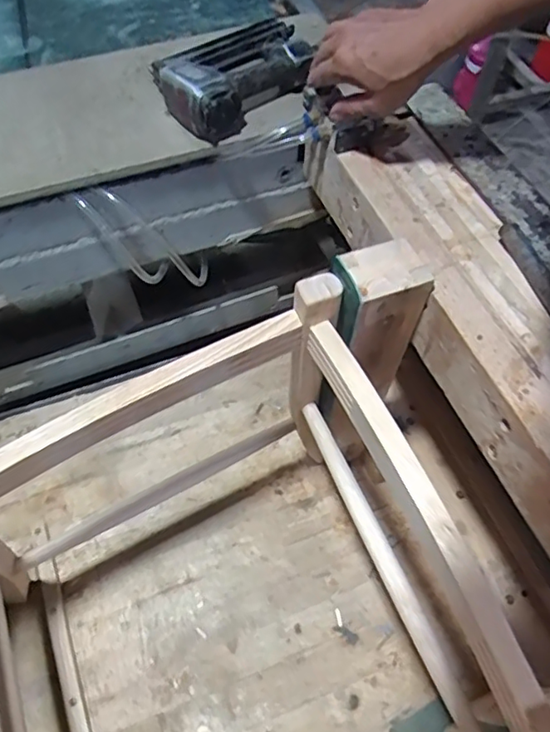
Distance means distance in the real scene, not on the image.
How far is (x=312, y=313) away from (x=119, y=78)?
1.641 ft

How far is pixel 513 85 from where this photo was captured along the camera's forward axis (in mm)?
2071

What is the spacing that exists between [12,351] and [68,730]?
84.5 centimetres

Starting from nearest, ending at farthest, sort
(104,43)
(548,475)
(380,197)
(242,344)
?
1. (548,475)
2. (242,344)
3. (380,197)
4. (104,43)

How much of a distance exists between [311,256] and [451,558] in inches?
45.15

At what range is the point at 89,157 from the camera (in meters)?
0.676

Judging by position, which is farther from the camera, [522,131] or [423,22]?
[522,131]

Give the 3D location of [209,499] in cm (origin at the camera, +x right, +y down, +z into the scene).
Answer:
(-10.4, 21.2, 91.6)

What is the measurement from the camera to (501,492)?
33.70 inches

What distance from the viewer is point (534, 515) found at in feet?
1.736

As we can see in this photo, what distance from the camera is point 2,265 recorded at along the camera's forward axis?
29.30 inches

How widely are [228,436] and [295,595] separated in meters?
0.274

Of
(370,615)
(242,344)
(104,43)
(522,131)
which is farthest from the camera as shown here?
(522,131)

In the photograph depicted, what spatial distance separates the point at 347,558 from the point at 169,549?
0.886 ft

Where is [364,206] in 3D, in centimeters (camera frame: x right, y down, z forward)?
(10.2, -18.3, 66.0)

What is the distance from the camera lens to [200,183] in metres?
0.765

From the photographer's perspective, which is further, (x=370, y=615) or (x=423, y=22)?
(x=370, y=615)

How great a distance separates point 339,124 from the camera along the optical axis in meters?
0.667

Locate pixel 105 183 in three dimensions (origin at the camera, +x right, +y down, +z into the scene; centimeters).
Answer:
(-20.6, -22.4, 70.4)

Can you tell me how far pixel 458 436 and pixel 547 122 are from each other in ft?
4.698

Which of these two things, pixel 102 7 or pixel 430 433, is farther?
pixel 102 7

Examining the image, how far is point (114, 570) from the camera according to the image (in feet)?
2.804

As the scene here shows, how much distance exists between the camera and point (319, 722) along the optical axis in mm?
759
